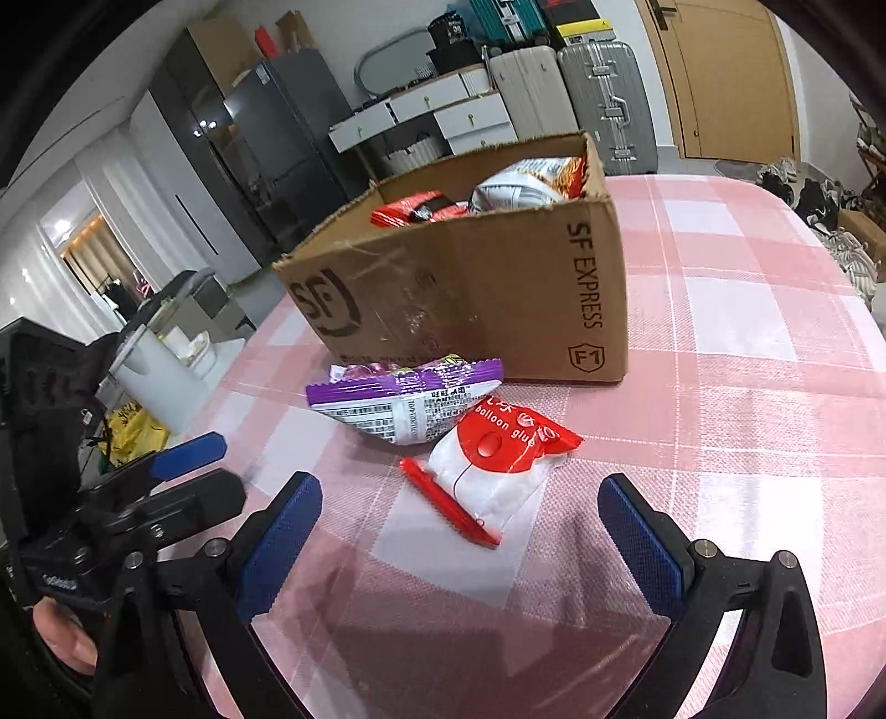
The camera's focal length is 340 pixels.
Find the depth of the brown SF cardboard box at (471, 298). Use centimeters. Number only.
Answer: 16.9
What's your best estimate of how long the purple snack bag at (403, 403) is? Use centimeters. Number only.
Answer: 8.6
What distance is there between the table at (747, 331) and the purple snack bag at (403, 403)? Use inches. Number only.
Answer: 9.2
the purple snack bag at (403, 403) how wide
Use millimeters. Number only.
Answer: 42
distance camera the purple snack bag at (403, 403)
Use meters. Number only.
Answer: 0.171
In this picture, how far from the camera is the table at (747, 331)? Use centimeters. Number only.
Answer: 17.0
